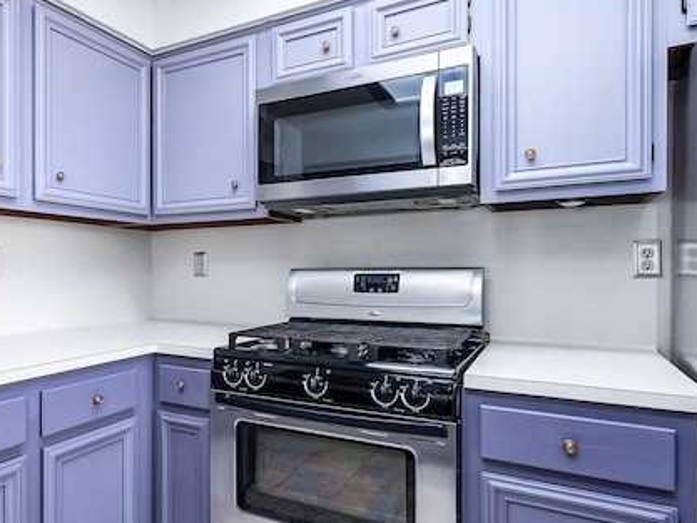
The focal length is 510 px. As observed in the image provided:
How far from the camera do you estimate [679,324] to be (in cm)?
163

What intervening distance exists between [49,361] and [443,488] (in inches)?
44.8

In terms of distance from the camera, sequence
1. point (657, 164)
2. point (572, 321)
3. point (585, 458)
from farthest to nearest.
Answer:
1. point (572, 321)
2. point (657, 164)
3. point (585, 458)

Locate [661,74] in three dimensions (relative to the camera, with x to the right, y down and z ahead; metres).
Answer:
(0.83, -0.50, 1.55)

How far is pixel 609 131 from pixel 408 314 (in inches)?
33.0

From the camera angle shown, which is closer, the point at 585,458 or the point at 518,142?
the point at 585,458

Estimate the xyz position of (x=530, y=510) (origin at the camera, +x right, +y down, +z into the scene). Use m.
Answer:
(0.43, 0.61, 1.31)

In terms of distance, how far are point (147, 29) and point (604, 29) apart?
70.6 inches

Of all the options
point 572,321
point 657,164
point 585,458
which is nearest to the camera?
point 585,458

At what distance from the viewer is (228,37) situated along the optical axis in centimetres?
205

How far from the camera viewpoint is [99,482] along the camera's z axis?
1548 millimetres

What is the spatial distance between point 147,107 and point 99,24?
0.37 metres

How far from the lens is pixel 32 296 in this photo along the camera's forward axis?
1.94m

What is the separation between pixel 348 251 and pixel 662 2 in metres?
1.22

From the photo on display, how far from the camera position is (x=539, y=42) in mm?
1649

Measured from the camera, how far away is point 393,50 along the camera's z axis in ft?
5.84

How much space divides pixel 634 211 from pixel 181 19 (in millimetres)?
1912

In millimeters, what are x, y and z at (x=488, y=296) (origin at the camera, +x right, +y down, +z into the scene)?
(495, 131, 1955)

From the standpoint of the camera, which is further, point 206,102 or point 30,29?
point 206,102

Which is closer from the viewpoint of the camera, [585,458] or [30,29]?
[585,458]

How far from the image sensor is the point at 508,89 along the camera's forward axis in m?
1.67

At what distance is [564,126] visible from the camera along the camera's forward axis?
1623 mm

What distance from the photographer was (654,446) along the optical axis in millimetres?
1223
